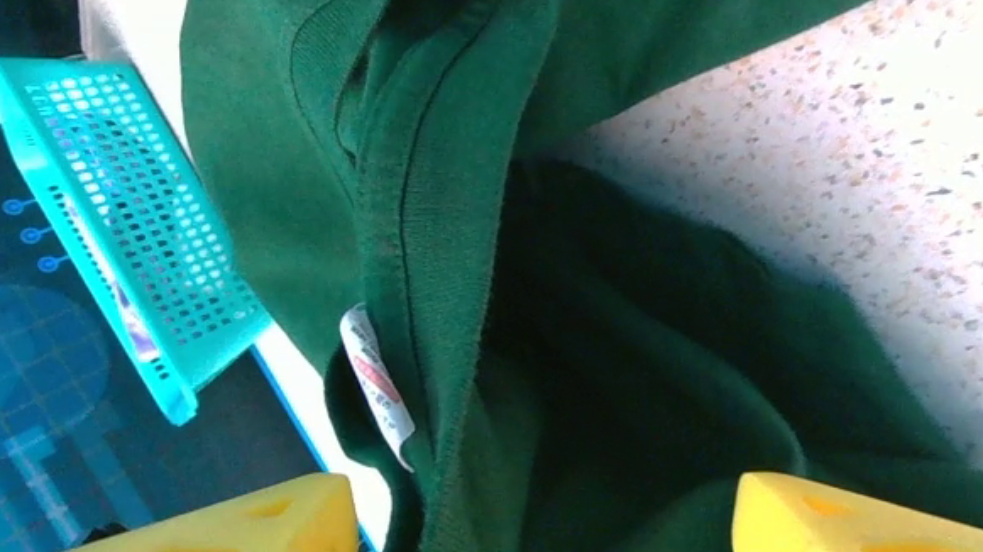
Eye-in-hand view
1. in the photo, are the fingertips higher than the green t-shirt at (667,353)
No
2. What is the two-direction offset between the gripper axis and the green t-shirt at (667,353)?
Right 4.1 cm, then down 5.0 cm
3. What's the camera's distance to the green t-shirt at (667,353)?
21.3 cm
